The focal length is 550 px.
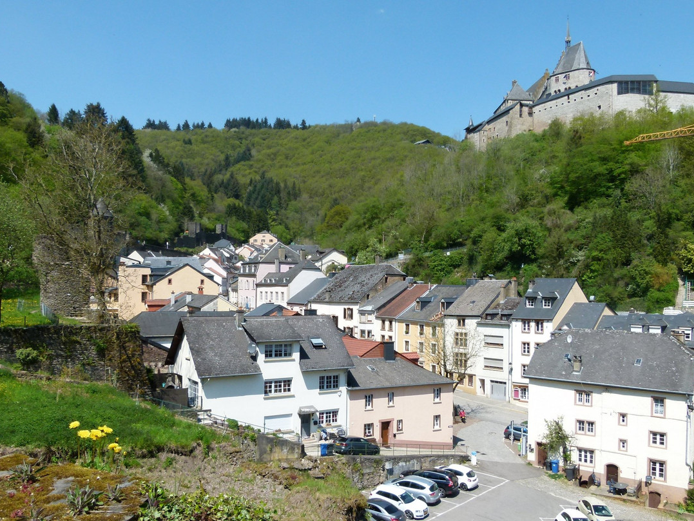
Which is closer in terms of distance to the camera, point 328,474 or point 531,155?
point 328,474

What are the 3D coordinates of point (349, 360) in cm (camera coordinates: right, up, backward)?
(13, -475, -2639)

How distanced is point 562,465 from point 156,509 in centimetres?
2525

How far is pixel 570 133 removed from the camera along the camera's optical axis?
238 ft

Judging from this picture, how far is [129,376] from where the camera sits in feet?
65.5

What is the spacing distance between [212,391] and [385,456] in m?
7.60

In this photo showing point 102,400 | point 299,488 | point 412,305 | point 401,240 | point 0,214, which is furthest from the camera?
point 401,240

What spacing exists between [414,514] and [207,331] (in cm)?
1130

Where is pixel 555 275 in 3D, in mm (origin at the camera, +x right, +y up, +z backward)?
(19031, -1384, -50415)

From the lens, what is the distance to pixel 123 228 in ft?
82.8

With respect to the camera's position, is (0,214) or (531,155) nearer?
(0,214)

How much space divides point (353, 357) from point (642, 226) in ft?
110

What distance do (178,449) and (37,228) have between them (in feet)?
46.5

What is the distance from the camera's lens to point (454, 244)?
2540 inches

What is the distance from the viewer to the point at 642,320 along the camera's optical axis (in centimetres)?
3373

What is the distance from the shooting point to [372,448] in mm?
23156

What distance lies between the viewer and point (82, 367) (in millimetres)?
18949

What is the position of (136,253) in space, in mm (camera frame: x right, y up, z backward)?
(-26290, 923, -69238)

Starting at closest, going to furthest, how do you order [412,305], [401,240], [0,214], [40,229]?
[0,214]
[40,229]
[412,305]
[401,240]

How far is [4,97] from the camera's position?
70.8 metres

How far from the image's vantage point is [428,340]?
4363 centimetres

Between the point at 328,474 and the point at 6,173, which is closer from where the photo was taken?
the point at 328,474

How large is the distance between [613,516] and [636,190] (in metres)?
41.8
